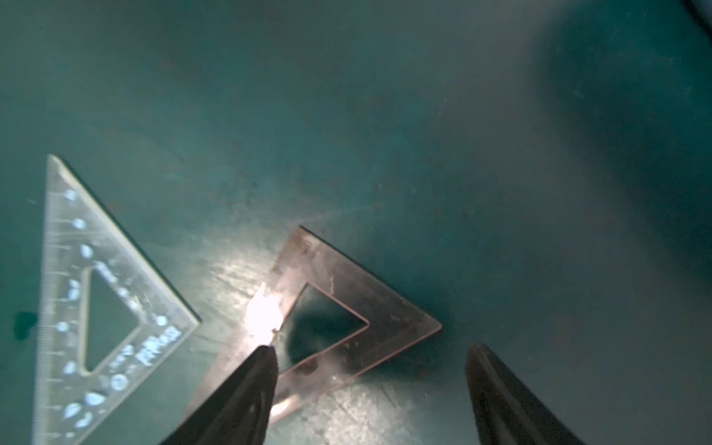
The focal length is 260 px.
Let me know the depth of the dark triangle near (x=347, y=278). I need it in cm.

11.6 centimetres

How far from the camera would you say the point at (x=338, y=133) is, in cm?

11.7 centimetres

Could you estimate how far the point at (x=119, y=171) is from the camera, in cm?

11.7 centimetres

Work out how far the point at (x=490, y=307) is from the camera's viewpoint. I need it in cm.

11.6 centimetres

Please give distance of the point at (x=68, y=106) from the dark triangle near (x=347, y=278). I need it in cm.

14.2 centimetres

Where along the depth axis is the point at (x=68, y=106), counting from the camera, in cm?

11.8 centimetres

